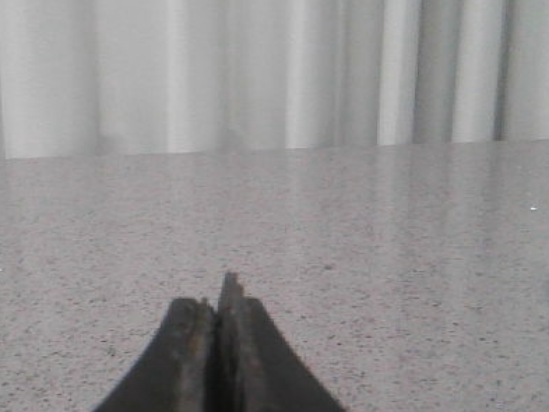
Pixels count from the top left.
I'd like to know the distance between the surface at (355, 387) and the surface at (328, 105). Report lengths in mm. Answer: 491 mm
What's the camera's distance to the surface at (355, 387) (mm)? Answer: 312 mm
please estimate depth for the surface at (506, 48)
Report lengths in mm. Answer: 794 mm
